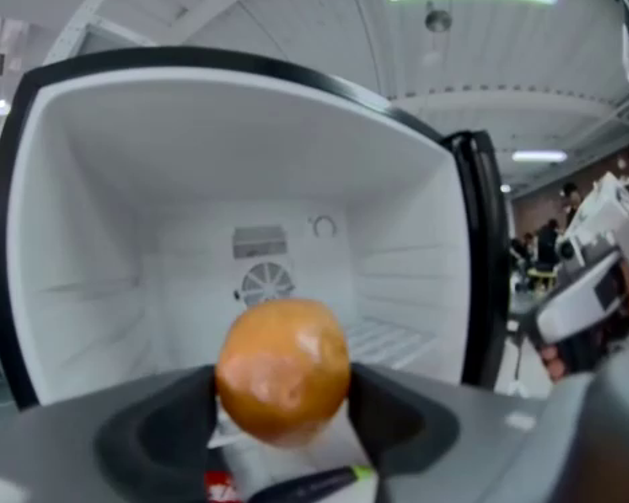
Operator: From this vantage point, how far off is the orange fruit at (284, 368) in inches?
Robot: 2.6 inches
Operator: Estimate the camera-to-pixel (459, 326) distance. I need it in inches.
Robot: 8.9 inches
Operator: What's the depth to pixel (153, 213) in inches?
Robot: 8.4 inches
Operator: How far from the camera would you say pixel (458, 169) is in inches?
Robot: 8.9 inches
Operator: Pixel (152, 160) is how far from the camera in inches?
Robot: 5.0 inches
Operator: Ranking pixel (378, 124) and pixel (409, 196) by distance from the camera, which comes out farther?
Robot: Pixel (409, 196)
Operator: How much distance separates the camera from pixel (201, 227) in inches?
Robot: 10.0 inches
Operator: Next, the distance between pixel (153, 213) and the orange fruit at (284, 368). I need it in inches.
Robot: 10.4 inches
